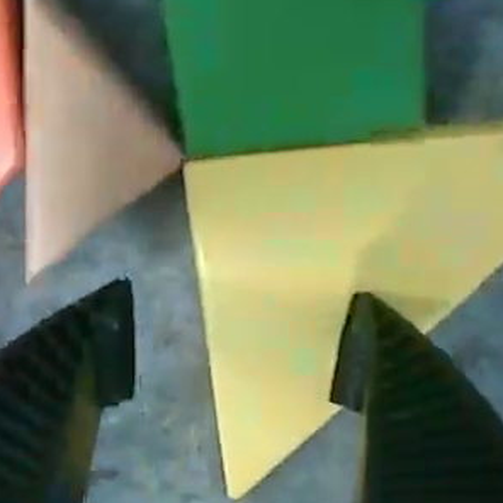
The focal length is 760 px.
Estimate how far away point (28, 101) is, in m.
0.111
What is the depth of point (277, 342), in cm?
12.3
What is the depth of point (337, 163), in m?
0.110
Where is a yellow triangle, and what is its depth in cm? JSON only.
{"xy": [412, 218], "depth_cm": 11.3}
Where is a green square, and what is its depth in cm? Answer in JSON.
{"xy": [294, 48], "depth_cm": 10.4}
